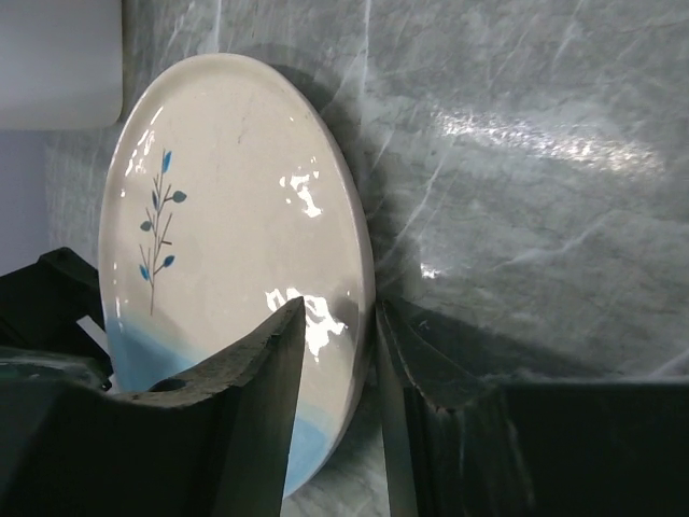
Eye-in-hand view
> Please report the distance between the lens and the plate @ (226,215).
About 21 cm.
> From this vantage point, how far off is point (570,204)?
Approximately 10 cm.
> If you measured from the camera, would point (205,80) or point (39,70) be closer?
point (205,80)
